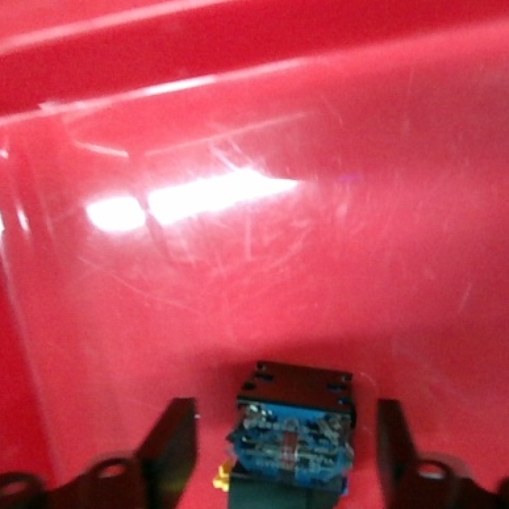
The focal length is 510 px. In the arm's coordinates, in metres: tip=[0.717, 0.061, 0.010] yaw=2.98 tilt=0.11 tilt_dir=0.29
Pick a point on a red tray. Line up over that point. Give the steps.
Red tray: pixel (422, 161)
Where the gripper would land: (285, 444)
Gap right in the image ≈ 0.044 m
Gap up in the image ≈ 0.089 m
Image right, in the arm's axes = (cos(yaw), sin(yaw)) = (cos(2.98), sin(2.98)) = (-0.987, 0.161)
Image up, in the arm's axes = (-sin(yaw), cos(yaw)) = (-0.161, -0.987)
Move = gap right × image right + gap up × image up = 0.044 × (-0.987, 0.161) + 0.089 × (-0.161, -0.987) = (-0.058, -0.081) m
New position = tip + move = (0.717, 0.061) + (-0.058, -0.081) = (0.659, -0.020) m
Length of the move = √((-0.058)² + (-0.081)²) = 0.100 m
Lined up before moving (within 0.02 m)? 0.100 ≥ 0.02, so no
